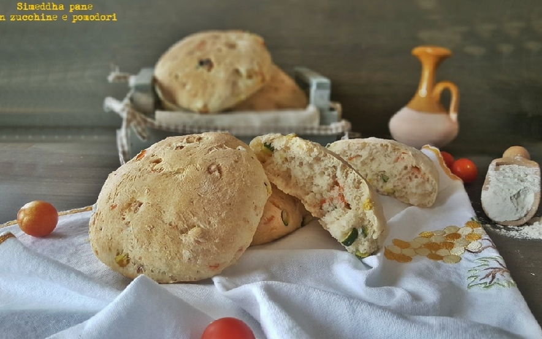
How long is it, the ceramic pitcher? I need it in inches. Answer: 4.3
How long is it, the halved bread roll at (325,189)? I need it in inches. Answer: 4.3
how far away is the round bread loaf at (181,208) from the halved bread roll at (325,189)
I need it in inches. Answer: 4.2
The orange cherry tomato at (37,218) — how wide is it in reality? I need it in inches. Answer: 1.2
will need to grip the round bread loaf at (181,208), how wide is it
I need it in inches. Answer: 4.7
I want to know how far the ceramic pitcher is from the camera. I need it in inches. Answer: 31.6
